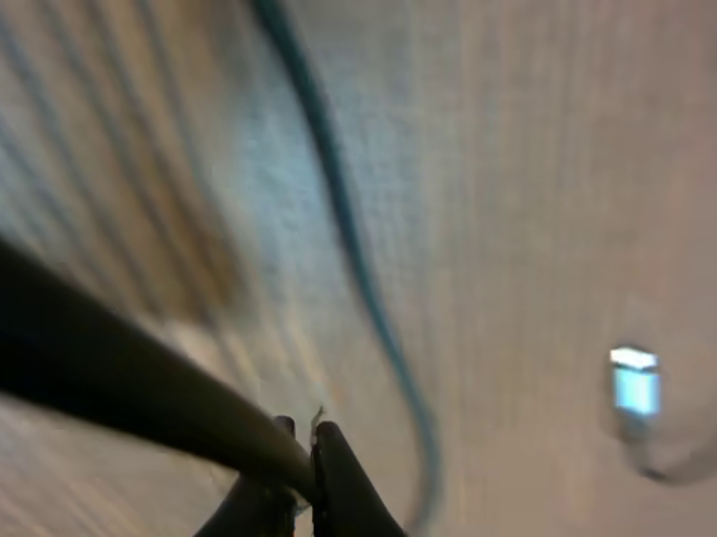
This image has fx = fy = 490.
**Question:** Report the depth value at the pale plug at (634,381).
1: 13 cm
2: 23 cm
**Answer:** 2

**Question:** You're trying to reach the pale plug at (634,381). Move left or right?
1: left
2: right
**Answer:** 2

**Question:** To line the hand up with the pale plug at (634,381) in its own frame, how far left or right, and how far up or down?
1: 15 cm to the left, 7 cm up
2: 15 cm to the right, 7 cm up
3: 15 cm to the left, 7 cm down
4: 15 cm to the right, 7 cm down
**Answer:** 4

